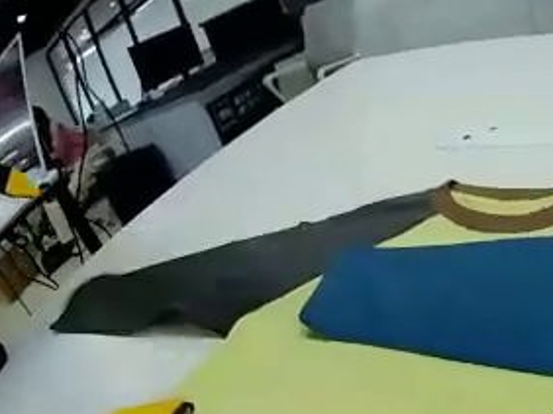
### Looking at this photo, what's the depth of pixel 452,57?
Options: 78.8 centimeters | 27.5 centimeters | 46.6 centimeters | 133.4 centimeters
78.8 centimeters

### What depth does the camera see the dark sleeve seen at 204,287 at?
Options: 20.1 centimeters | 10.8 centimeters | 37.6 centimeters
37.6 centimeters

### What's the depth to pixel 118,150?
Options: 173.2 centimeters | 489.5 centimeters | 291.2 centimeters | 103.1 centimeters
291.2 centimeters

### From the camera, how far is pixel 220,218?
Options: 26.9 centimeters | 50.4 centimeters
50.4 centimeters

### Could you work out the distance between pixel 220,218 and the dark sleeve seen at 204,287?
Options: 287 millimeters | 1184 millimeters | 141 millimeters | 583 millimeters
141 millimeters

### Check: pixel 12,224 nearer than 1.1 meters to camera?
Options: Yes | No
Yes

